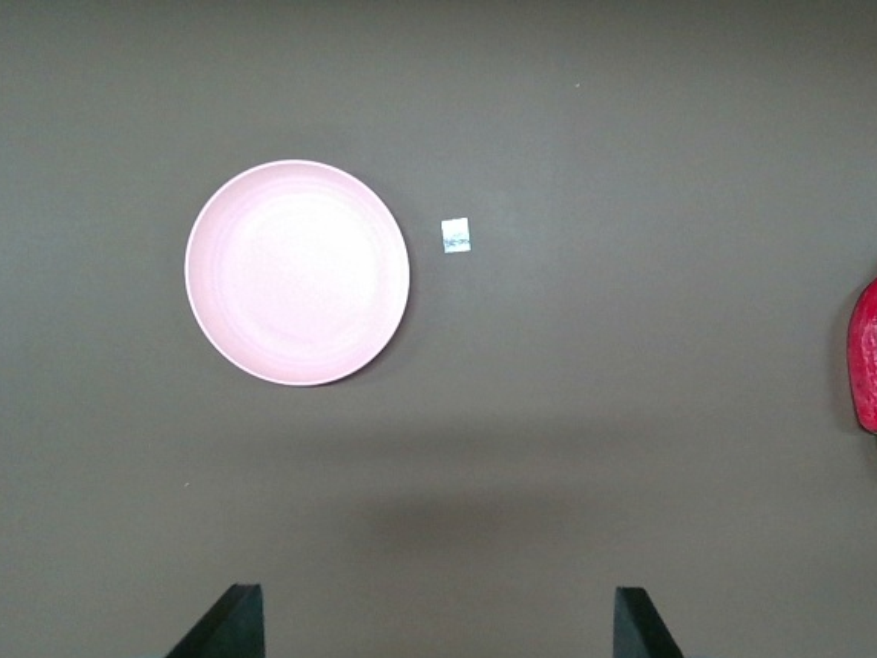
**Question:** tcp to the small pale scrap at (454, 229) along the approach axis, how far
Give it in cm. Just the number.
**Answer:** 40.0

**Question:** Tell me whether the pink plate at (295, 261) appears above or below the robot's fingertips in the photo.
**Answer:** Above

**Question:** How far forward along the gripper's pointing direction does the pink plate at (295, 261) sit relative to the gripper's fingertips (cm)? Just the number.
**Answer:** 39.0

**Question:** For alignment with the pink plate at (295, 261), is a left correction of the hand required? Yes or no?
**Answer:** Yes

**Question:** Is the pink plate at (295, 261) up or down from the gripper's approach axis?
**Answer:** up

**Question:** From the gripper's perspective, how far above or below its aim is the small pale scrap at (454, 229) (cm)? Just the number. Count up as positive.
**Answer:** 16.2

